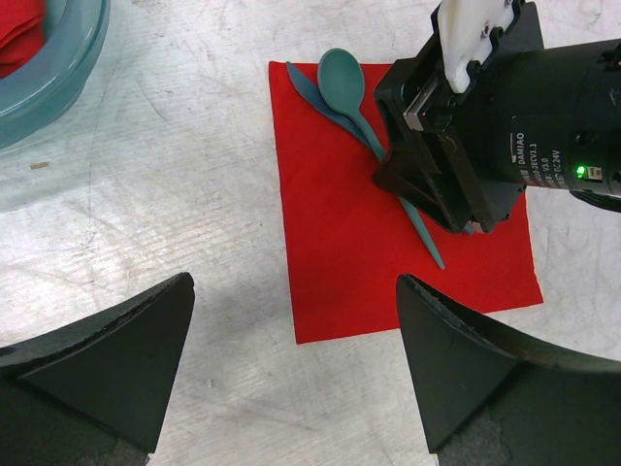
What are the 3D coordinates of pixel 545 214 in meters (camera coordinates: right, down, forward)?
(0.202, -0.020, 0.322)

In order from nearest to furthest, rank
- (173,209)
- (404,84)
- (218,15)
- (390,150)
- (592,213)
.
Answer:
(404,84) → (390,150) → (173,209) → (218,15) → (592,213)

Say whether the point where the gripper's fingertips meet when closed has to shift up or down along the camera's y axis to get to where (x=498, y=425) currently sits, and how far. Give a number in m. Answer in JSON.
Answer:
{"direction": "down", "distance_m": 0.018}

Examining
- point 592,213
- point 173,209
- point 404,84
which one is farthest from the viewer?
point 592,213

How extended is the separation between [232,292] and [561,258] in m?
0.275

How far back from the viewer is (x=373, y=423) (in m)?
0.266

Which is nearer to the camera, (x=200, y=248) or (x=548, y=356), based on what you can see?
(x=548, y=356)

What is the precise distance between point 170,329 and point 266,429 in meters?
0.157

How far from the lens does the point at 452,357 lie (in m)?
0.093

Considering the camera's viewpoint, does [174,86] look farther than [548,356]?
Yes

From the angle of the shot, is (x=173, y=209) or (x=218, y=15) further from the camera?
(x=218, y=15)

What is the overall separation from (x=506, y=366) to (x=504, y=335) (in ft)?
0.065

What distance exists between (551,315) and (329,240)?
0.202m

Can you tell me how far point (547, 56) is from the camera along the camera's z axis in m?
0.147

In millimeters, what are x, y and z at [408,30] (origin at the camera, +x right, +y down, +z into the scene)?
(81, -167, 306)

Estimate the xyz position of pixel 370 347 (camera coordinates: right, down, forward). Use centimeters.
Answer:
(4.4, 7.8, 27.1)

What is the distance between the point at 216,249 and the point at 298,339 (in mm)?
81

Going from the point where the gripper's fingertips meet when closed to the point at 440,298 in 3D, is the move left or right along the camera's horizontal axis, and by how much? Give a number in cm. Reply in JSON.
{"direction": "right", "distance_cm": 4.4}

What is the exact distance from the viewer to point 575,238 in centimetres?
32.8

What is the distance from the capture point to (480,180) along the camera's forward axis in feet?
0.556

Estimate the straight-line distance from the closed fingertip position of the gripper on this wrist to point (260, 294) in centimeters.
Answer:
11.1

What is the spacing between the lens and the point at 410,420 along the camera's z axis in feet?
0.897

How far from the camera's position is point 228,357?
0.808 ft

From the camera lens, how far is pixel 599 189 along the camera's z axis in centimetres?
14.6

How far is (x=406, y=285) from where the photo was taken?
0.138 m

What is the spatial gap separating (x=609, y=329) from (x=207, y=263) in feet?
1.124

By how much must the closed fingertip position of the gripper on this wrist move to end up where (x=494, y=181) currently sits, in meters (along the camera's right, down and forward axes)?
(0.091, -0.043, 0.026)
